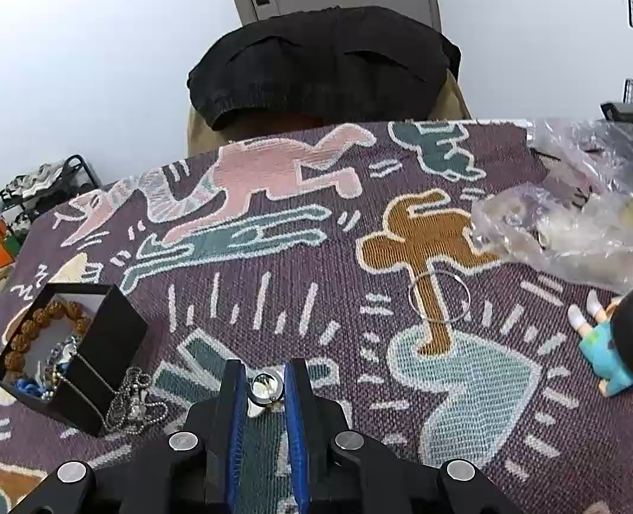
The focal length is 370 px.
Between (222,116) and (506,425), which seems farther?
(222,116)

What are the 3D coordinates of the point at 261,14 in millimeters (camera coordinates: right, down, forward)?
(-195, -1052, 1312)

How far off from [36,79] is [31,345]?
181.7 cm

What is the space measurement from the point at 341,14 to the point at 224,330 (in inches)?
23.95

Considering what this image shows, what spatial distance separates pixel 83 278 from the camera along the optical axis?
37.2 centimetres

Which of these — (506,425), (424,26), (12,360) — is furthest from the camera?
(424,26)

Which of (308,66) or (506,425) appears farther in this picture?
(308,66)

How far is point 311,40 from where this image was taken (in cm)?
57.0

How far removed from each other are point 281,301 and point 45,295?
9.13 inches

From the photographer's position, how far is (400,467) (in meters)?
0.068

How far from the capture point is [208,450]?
0.233 feet

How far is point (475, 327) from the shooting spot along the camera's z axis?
249mm

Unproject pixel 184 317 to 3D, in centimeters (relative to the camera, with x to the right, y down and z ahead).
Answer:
(-11.5, 5.3, 30.3)

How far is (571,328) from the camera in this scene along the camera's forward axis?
0.230 metres

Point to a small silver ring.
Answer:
[266, 386]

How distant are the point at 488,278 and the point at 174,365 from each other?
26.7cm

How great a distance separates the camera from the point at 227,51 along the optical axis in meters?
0.594

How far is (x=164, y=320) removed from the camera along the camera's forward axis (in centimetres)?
30.4
